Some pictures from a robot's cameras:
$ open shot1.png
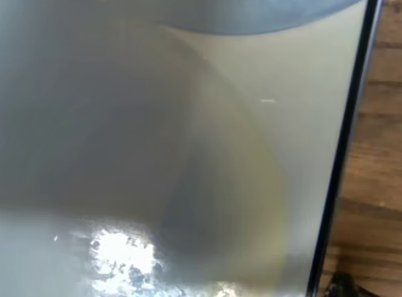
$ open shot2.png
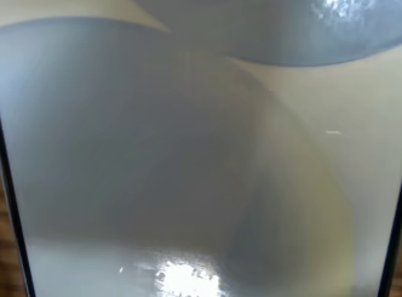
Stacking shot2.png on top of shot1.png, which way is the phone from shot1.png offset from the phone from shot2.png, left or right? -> left
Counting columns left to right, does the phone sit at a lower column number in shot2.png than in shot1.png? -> no
